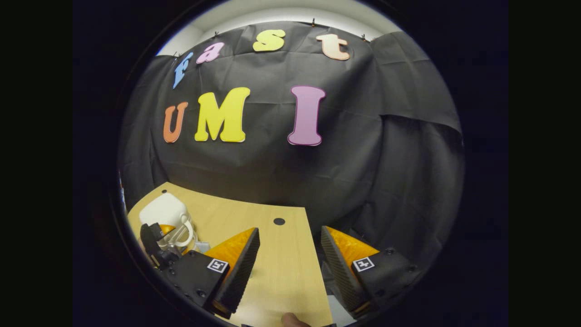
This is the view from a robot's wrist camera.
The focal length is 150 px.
### How far off is the spot at pixel (200, 215) from whoever took this picture, in cm?
About 61.2 centimetres.

### Where along the depth axis is the spot at pixel (318, 130), counting from the camera, in cm?
About 65.5 centimetres.

### Find the depth of the spot at pixel (236, 205). Answer in cm.
About 75.0 centimetres.

### the spot at pixel (398, 189) further than 100 centimetres from cam
No.

### What is the depth value of the spot at pixel (386, 168), in cm?
About 67.3 centimetres.

### What is the distance between the camera and the spot at pixel (298, 178), in cm?
About 73.4 centimetres.

### What distance separates the spot at pixel (261, 149) from the camera, in cm?
About 67.3 centimetres.

